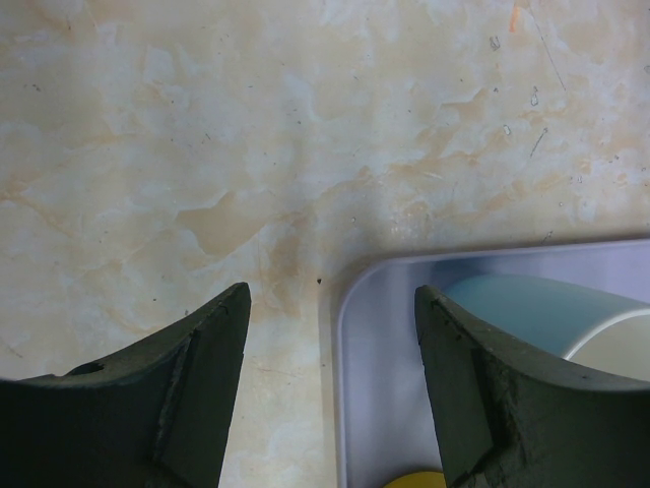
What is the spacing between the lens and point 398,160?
0.213 metres

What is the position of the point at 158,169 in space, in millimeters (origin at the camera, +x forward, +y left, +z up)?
(189, 82, 36)

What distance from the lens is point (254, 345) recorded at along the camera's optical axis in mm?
210

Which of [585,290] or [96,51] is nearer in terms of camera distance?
[585,290]

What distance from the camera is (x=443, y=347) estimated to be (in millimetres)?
113

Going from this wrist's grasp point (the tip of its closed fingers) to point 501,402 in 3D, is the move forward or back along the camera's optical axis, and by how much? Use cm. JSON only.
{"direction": "back", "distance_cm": 7.4}

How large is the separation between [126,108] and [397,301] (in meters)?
0.167

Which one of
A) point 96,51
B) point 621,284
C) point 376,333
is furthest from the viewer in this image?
point 621,284

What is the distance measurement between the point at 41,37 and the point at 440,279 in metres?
0.224

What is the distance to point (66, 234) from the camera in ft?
0.607

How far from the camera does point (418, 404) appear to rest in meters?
0.231

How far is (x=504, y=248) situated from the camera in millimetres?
232

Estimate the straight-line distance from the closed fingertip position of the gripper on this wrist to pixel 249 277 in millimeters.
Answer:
70

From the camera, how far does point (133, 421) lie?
6.4 cm

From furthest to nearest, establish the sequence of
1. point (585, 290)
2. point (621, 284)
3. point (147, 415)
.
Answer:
point (621, 284), point (585, 290), point (147, 415)

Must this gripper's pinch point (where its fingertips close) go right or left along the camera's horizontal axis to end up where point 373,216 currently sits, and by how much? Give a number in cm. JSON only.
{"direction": "right", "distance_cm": 2.2}

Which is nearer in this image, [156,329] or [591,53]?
[156,329]

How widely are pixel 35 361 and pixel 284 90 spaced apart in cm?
17.9

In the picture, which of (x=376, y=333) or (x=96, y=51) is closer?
(x=96, y=51)

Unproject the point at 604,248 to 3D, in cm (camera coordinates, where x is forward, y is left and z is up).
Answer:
(24.2, -16.9, -0.2)

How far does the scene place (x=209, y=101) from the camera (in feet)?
0.624

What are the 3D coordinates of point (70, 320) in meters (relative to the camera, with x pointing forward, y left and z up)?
(0.190, 0.126, -0.037)

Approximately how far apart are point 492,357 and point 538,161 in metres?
0.186

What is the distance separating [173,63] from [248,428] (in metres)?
0.190

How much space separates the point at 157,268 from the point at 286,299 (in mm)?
66

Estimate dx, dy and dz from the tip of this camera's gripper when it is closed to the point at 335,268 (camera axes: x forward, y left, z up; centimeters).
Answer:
(6.4, -0.2, 0.6)

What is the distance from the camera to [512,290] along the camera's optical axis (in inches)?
6.80
